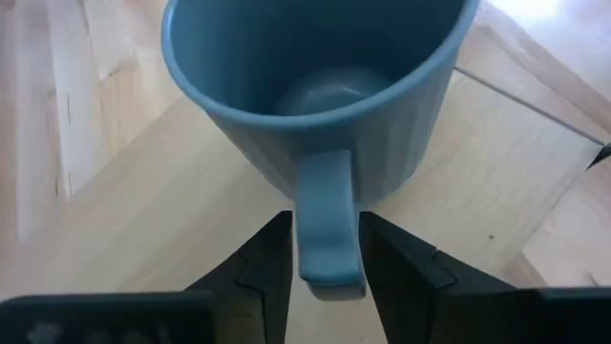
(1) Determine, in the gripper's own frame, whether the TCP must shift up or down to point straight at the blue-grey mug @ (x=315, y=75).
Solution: Up
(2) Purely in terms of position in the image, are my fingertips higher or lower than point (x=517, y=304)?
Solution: Higher
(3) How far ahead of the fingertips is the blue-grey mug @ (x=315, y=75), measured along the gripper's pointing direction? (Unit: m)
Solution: Around 0.057 metres
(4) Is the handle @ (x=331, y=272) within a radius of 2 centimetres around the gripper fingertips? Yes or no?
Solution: No
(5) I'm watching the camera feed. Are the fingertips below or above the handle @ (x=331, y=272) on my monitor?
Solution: Above
